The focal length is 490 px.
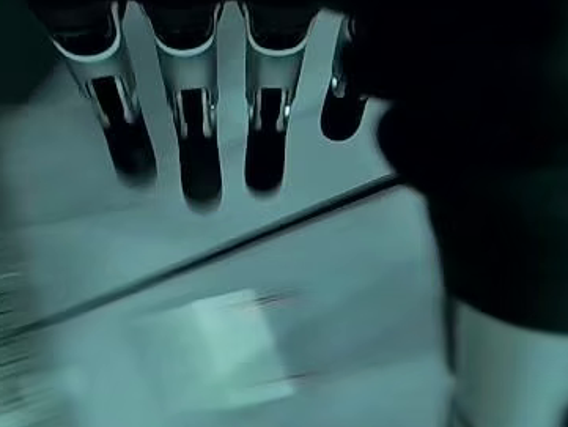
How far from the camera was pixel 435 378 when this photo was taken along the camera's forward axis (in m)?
0.295

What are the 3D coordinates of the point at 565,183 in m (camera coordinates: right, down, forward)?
(0.041, -0.004, 0.077)

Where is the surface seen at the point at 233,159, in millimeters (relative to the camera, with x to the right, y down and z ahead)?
(-37, -39, 357)

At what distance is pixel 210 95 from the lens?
160 mm

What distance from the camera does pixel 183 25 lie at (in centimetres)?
11.2

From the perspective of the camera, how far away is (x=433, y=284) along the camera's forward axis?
287 mm

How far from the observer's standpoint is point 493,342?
0.112 m

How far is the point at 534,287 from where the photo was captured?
0.327ft

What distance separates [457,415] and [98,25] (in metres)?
0.147

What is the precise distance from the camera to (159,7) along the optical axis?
85 mm

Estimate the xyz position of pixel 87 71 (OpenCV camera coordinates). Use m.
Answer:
(-0.055, -0.040, 0.134)

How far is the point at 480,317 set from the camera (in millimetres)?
110

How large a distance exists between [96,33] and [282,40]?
0.045 m

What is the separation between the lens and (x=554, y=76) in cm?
6.2
